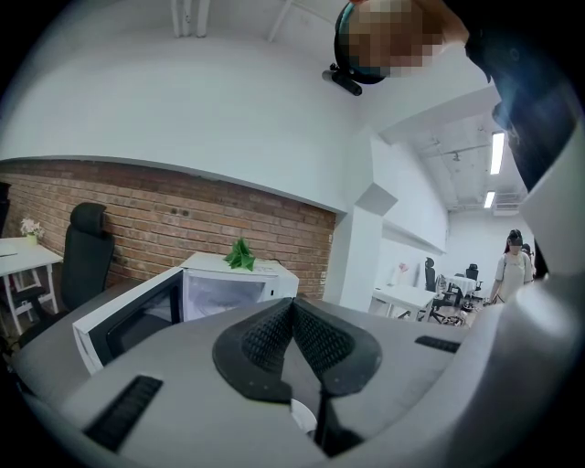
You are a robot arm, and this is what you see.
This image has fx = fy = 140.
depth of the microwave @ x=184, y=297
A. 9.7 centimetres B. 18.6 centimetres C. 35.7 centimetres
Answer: C. 35.7 centimetres
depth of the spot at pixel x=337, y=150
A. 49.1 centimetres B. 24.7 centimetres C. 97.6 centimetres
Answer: C. 97.6 centimetres
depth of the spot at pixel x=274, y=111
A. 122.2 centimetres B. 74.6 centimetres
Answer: B. 74.6 centimetres
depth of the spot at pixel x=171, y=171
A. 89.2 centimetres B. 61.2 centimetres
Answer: B. 61.2 centimetres
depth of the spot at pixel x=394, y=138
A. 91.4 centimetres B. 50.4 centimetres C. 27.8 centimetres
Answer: A. 91.4 centimetres
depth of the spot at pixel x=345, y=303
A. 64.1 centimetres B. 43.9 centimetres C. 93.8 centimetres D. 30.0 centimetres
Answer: C. 93.8 centimetres
